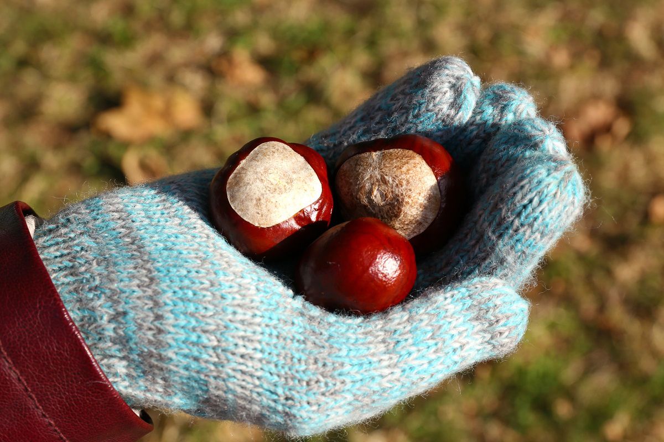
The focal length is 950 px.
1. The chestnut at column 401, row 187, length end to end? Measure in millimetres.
around 39 mm
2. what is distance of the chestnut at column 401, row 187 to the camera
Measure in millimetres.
around 275 mm
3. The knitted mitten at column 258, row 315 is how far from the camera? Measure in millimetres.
around 248 mm
